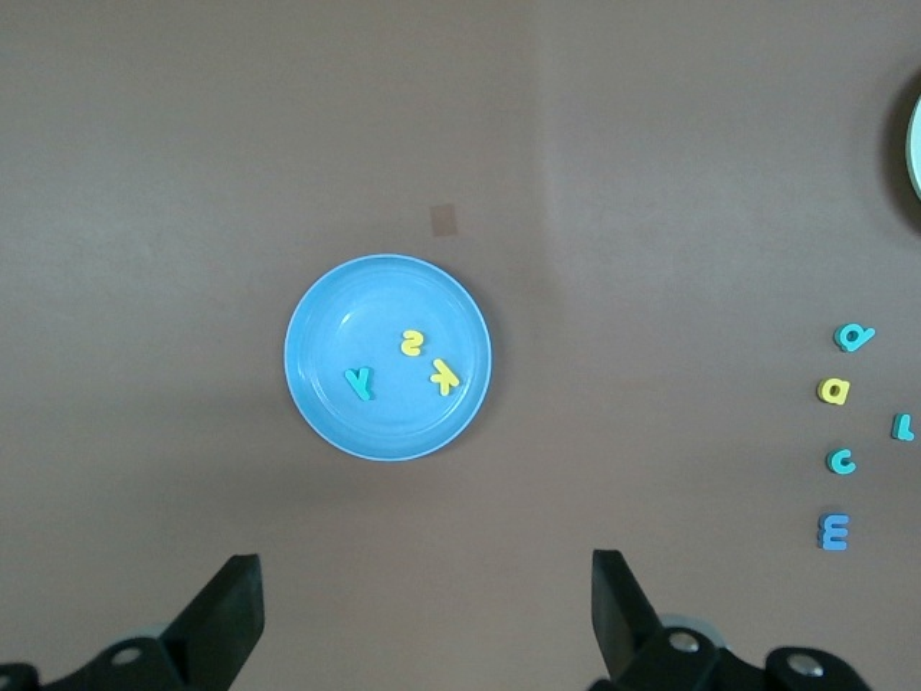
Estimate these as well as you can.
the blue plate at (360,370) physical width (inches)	7.7
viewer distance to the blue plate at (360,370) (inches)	21.6
